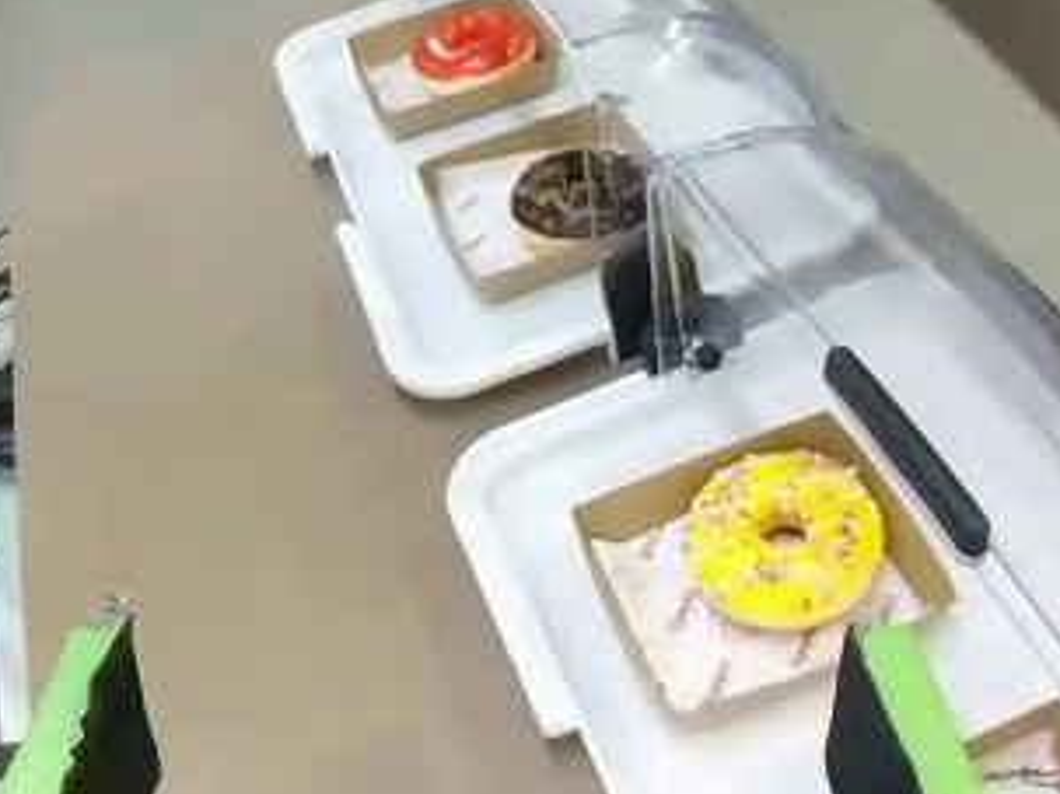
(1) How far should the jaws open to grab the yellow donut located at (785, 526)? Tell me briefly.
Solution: Just about 9.3 cm.
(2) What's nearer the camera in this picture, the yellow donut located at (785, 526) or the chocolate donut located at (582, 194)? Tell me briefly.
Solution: the yellow donut
